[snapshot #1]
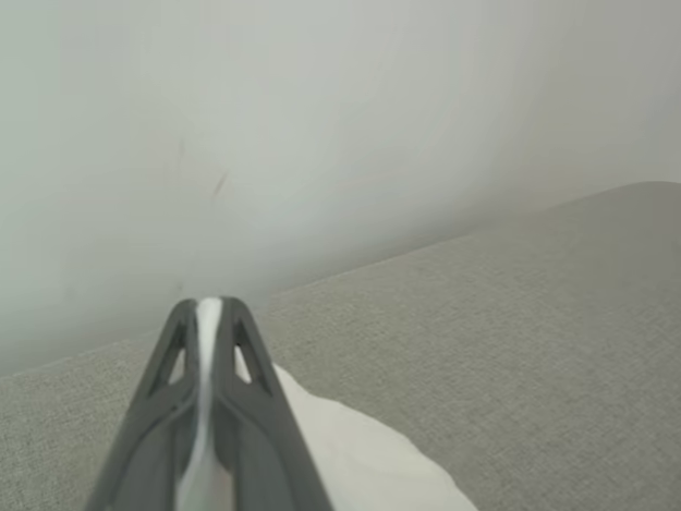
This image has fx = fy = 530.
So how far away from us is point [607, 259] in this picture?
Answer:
about 495 millimeters
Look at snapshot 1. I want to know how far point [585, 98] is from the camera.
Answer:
about 653 millimeters
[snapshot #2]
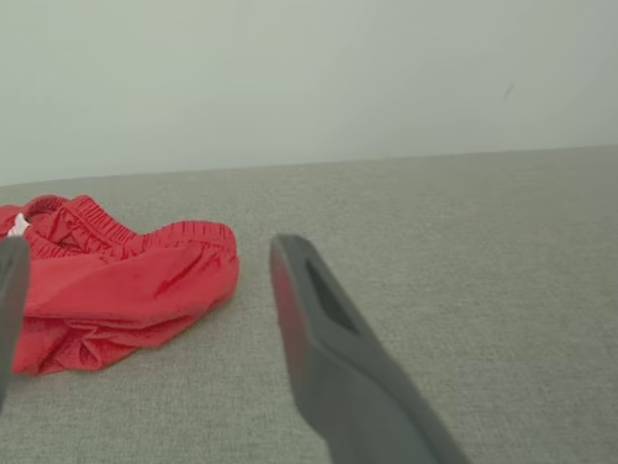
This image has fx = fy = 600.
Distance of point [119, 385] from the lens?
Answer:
about 297 millimeters
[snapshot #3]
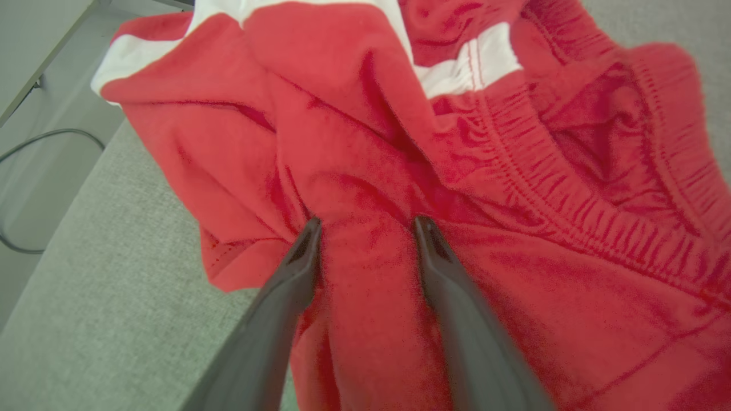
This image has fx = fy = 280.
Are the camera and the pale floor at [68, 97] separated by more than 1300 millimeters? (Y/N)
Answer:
N
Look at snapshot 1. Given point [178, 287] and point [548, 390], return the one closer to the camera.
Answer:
point [548, 390]
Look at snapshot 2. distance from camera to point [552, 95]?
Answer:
about 717 millimeters
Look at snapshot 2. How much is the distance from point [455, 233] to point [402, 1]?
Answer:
about 324 millimeters
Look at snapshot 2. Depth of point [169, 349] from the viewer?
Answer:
about 318 millimeters
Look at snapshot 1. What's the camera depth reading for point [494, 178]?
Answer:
about 626 millimeters
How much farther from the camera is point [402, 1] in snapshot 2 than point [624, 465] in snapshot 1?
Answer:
367 millimeters
